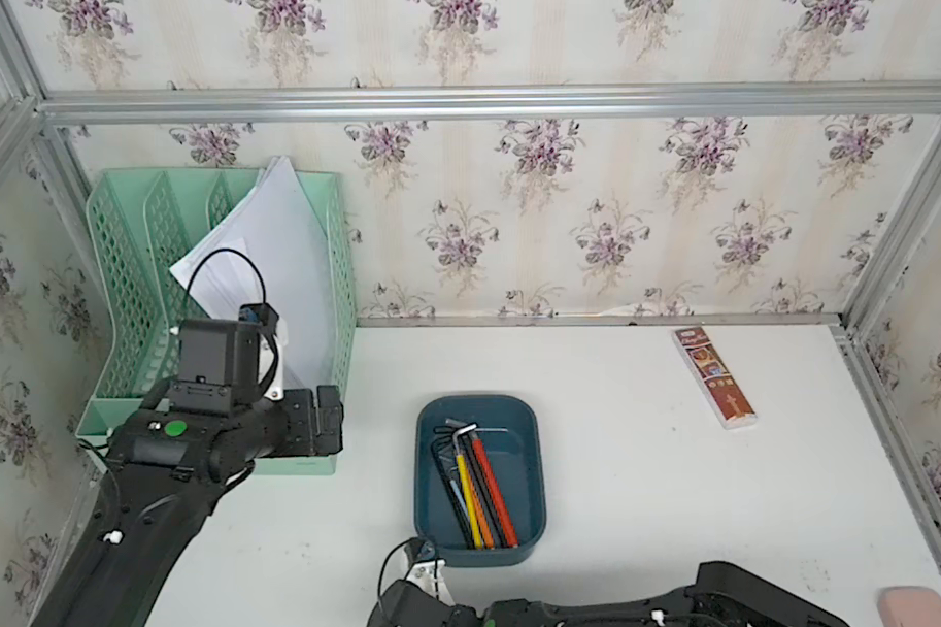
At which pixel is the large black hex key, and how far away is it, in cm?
(444, 453), 106.4 cm
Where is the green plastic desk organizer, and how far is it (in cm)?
(143, 223), 99.9 cm
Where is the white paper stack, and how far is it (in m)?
(271, 246), 0.949 m
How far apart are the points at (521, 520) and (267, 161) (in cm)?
58.9
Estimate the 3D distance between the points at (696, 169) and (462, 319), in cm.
43.5
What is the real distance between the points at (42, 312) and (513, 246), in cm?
67.7
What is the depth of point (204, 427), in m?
0.547
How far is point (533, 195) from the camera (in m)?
1.112
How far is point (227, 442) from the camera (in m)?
0.563
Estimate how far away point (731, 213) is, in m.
1.138
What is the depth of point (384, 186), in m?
1.093
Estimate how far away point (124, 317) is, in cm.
110.3
